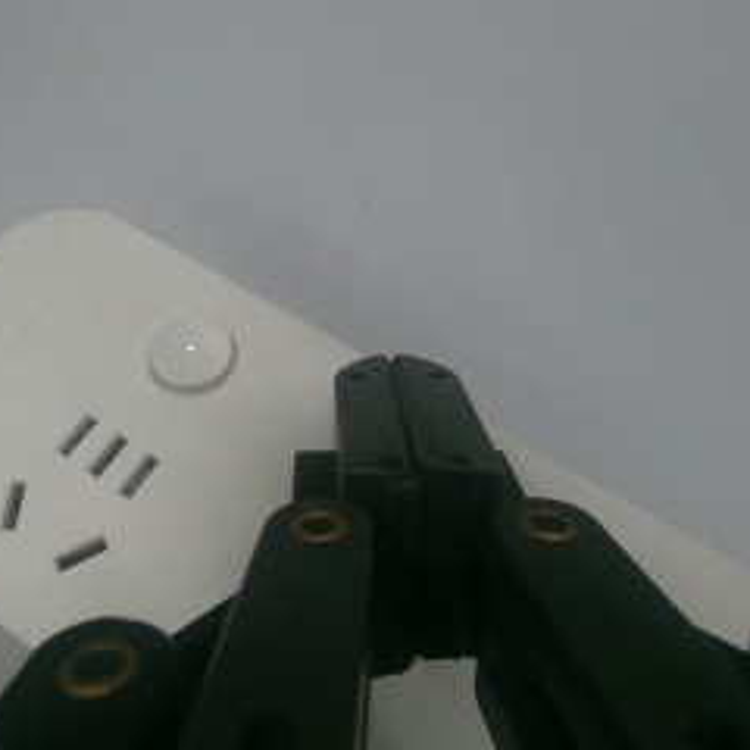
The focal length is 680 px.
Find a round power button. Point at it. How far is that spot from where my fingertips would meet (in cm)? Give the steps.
Where the fingertips would meet: at (368, 414), depth: about 11.2 cm
Round power button: at (189, 354), depth: about 11.5 cm
Forward = object depth - fingertip depth = 11.5 - 11.2 = 0.3 cm
Right of the fingertips: about -3.0 cm
Down from the fingertips: about -1.0 cm
Straight-line distance = sqrt(forward^2 + right^2 + down^2) = sqrt(0.3^2 + (-3.0)^2 + (-1.0)^2) = 3.2 cm
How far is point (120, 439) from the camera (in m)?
0.109
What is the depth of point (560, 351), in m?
0.157
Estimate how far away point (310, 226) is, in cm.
17.2
